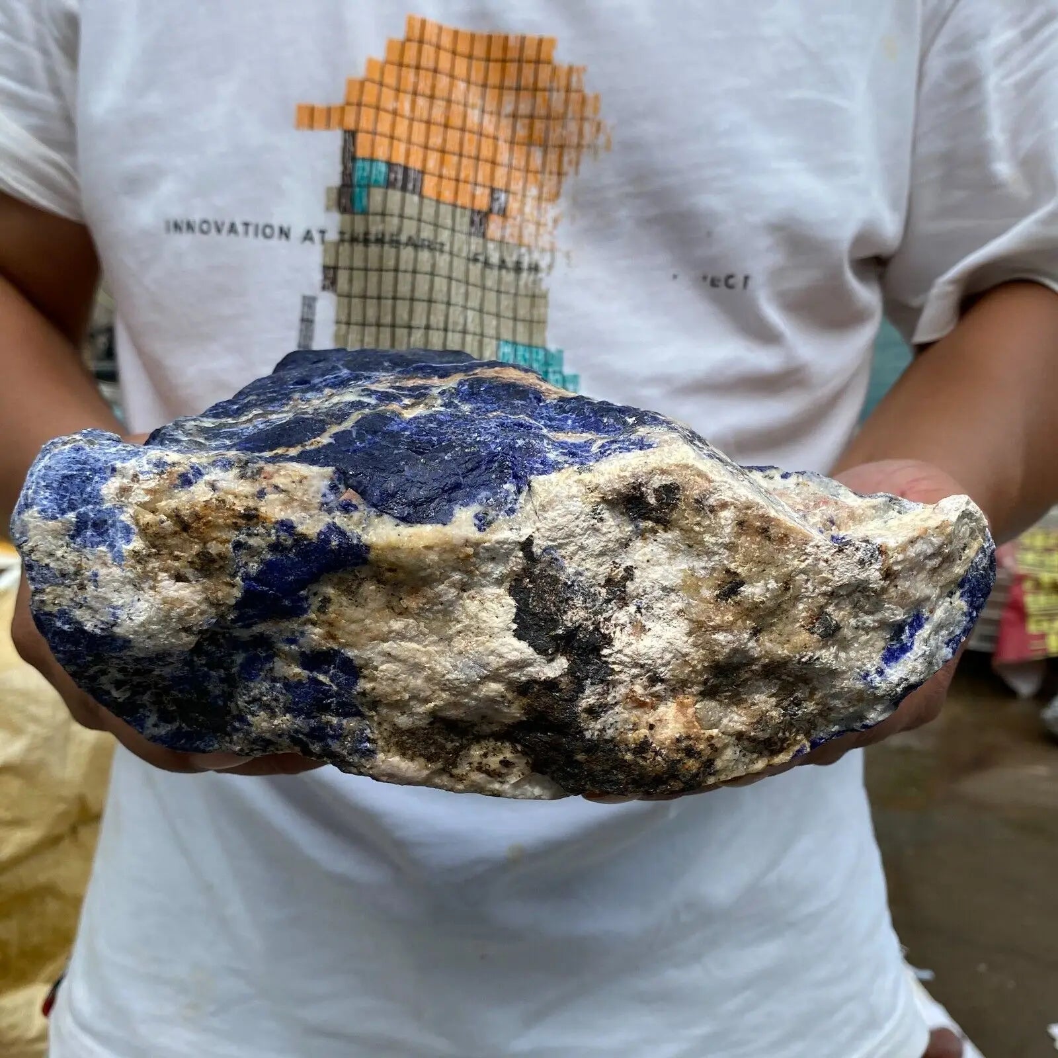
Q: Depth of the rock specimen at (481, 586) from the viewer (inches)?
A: about 17.1 inches
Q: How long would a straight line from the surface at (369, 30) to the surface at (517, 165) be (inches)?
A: about 3.1 inches
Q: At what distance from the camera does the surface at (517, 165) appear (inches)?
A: about 22.9 inches
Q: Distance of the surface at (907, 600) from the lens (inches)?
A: about 17.8 inches
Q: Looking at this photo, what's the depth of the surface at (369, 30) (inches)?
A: about 22.3 inches
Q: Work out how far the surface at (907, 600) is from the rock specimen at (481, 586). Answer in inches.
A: about 5.3 inches
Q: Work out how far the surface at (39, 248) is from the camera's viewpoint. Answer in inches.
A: about 24.9 inches
